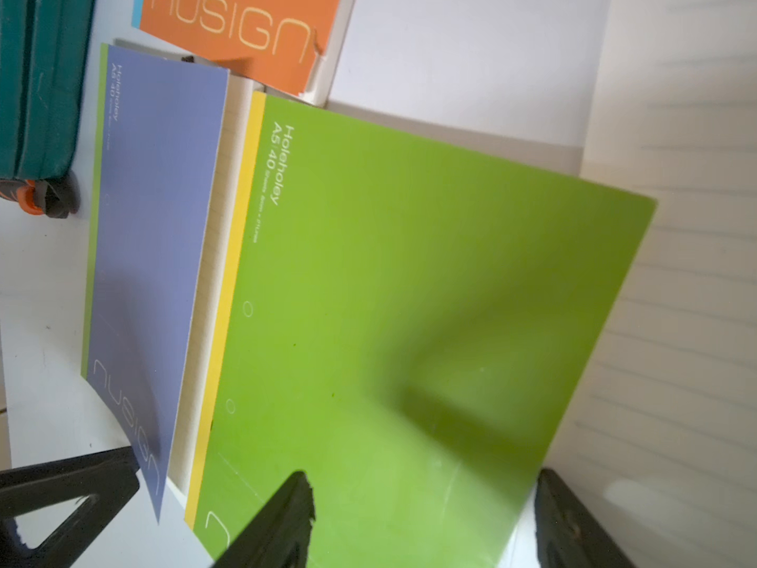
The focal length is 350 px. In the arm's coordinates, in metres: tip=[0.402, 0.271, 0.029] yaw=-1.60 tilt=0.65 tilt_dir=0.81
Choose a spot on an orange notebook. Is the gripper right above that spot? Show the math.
Orange notebook: at (270, 29)
Spot straight below the gripper: (443, 463)
Error right in the picture ≈ -0.068 m
Error up in the picture ≈ 0.141 m
Picture right, in the arm's axes = (cos(yaw), sin(yaw)) = (cos(-1.60), sin(-1.60)) = (-0.029, -1.000)
Picture up, in the arm's axes = (-sin(yaw), cos(yaw)) = (1.000, -0.029)
Move = error right · picture right + error up · picture up = -0.068 · (-0.029, -1.000) + 0.141 · (1.000, -0.029) = (0.143, 0.064) m
New position = tip + move = (0.402, 0.271) + (0.143, 0.064) = (0.545, 0.335) m
Length of the move = √(0.143² + 0.064²) = 0.157 m
Lined up (within 0.02 m)? 0.157 ≥ 0.02, so no
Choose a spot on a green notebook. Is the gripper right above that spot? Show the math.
Green notebook: at (431, 265)
Spot straight below the gripper: (443, 463)
Error right in the picture ≈ -0.003 m
Error up in the picture ≈ 0.058 m
Picture right, in the arm's axes = (cos(yaw), sin(yaw)) = (cos(-1.60), sin(-1.60)) = (-0.029, -1.000)
Picture up, in the arm's axes = (-sin(yaw), cos(yaw)) = (1.000, -0.029)
Move = error right · picture right + error up · picture up = -0.003 · (-0.029, -1.000) + 0.058 · (1.000, -0.029) = (0.058, 0.001) m
New position = tip + move = (0.402, 0.271) + (0.058, 0.001) = (0.460, 0.272) m
Length of the move = √(0.058² + 0.001²) = 0.058 m
Lined up (within 0.02 m)? 0.058 ≥ 0.02, so no
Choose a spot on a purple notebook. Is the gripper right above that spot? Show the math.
Purple notebook: at (161, 99)
Spot straight below the gripper: (443, 463)
Error right in the picture ≈ -0.150 m
Error up in the picture ≈ 0.136 m
Picture right, in the arm's axes = (cos(yaw), sin(yaw)) = (cos(-1.60), sin(-1.60)) = (-0.029, -1.000)
Picture up, in the arm's axes = (-sin(yaw), cos(yaw)) = (1.000, -0.029)
Move = error right · picture right + error up · picture up = -0.150 · (-0.029, -1.000) + 0.136 · (1.000, -0.029) = (0.140, 0.146) m
New position = tip + move = (0.402, 0.271) + (0.140, 0.146) = (0.542, 0.417) m
Length of the move = √(0.140² + 0.146²) = 0.202 m
Lined up (within 0.02 m)? 0.202 ≥ 0.02, so no
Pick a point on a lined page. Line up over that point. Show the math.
Lined page: at (733, 447)
Spot straight below the gripper: (443, 463)
Error right in the picture ≈ 0.069 m
Error up in the picture ≈ 0.020 m
Picture right, in the arm's axes = (cos(yaw), sin(yaw)) = (cos(-1.60), sin(-1.60)) = (-0.029, -1.000)
Picture up, in the arm's axes = (-sin(yaw), cos(yaw)) = (1.000, -0.029)
Move = error right · picture right + error up · picture up = 0.069 · (-0.029, -1.000) + 0.020 · (1.000, -0.029) = (0.018, -0.070) m
New position = tip + move = (0.402, 0.271) + (0.018, -0.070) = (0.420, 0.201) m
Length of the move = √(0.018² + (-0.070)²) = 0.072 m
Already lined up (within 0.02 m)? 0.072 ≥ 0.02, so no
